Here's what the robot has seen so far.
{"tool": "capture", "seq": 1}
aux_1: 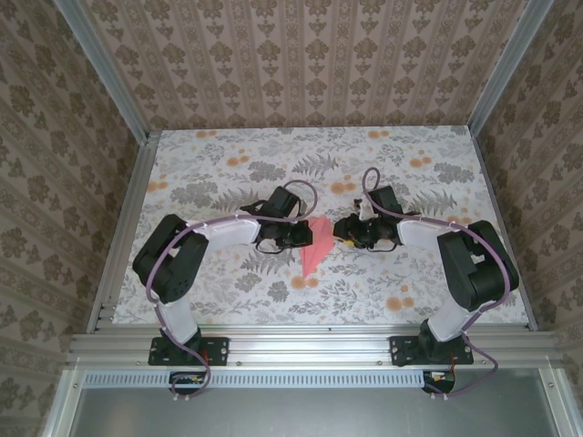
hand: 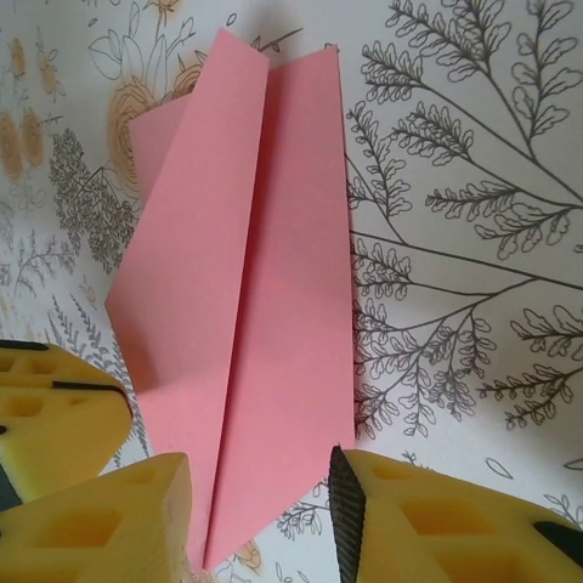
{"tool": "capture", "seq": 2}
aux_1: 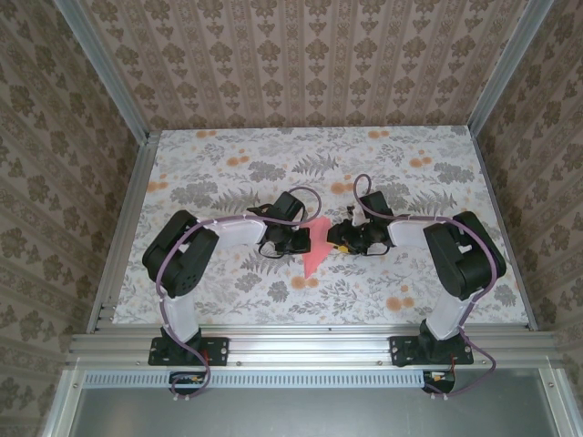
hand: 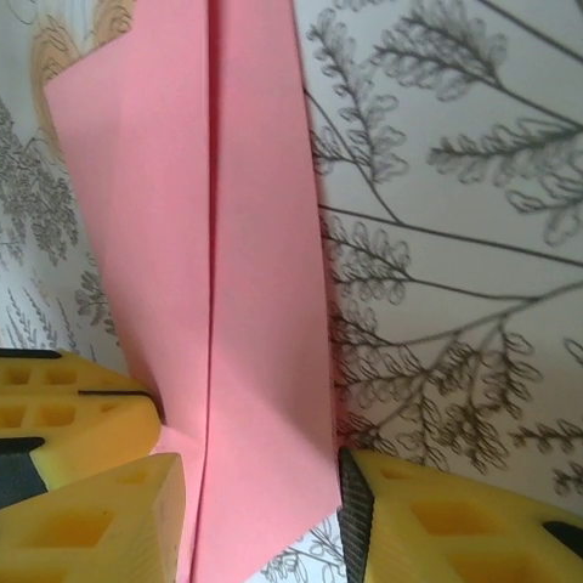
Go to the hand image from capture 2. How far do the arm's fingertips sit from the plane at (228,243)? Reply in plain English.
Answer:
Straight-line range from the fingertips to the plane at (228,243): 4.7 centimeters.
